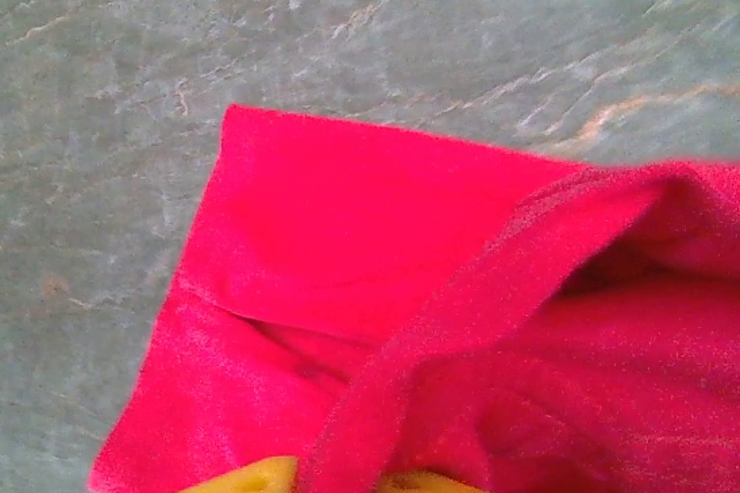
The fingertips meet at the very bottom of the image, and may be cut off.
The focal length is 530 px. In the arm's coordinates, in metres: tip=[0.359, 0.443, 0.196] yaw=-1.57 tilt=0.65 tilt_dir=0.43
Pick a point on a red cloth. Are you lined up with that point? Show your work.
Red cloth: at (397, 258)
Going straight down, the gripper lands at: (331, 480)
Gap right in the picture ≈ -0.016 m (as if seen from straight overhead; perspective puts the point's pixel right of the landing spot)
Gap up in the picture ≈ 0.066 m
Picture right, in the arm's axes = (cos(yaw), sin(yaw)) = (cos(-1.57), sin(-1.57)) = (0.001, -1.000)
Picture up, in the arm's axes = (-sin(yaw), cos(yaw)) = (1.000, 0.001)
Move = gap right × picture right + gap up × picture up = -0.016 × (0.001, -1.000) + 0.066 × (1.000, 0.001) = (0.066, 0.016) m
Goal = tip + move = (0.359, 0.443) + (0.066, 0.016) = (0.425, 0.459) m
Length of the move = √(0.066² + 0.016²) = 0.068 m
Lined up (within 0.02 m)? 0.068 ≥ 0.02, so no
